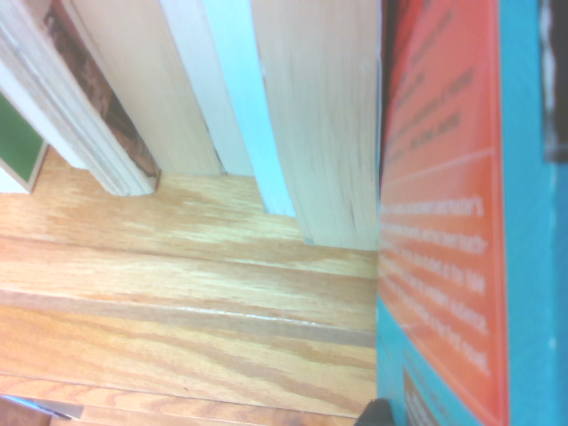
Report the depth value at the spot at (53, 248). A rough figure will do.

approximately 7 in

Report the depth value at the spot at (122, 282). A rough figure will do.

approximately 7 in

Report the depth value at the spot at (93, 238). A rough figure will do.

approximately 8 in

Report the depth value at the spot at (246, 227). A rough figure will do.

approximately 8 in

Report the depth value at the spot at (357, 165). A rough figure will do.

approximately 6 in

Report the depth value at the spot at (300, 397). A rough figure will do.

approximately 19 in

